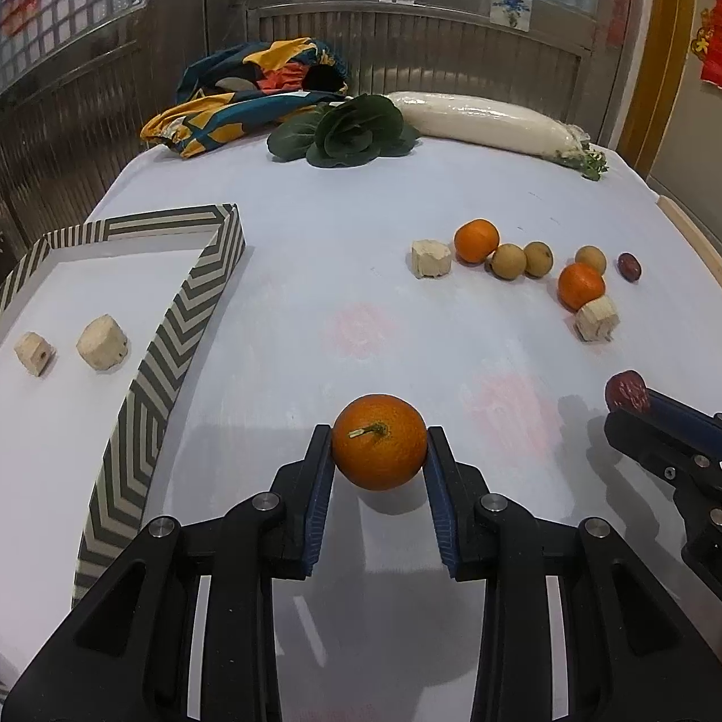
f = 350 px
Knock the date into the orange tangerine @ (379,441): which way does the orange tangerine @ (379,441) go on camera, right or left?
Left
If the date were pushed straight toward the orange tangerine @ (379,441), which way would it move from the camera's view, left or right?
Left
Does the part of the striped tray @ (194,302) fall inside the right half of the frame?
No
